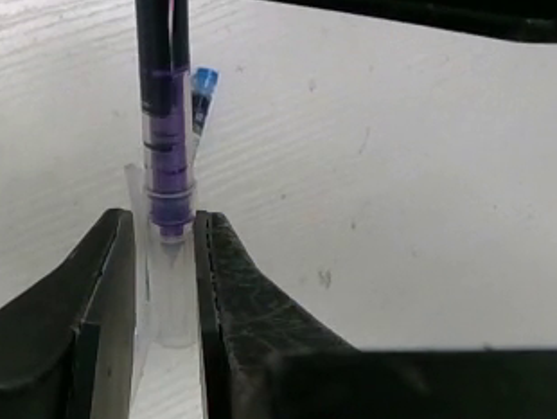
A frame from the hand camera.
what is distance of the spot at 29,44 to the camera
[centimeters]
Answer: 25.8
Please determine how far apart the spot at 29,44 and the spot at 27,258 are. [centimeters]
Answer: 8.2
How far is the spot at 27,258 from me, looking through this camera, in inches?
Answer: 10.0
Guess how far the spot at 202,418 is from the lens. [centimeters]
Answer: 27.9
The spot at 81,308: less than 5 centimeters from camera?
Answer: No.
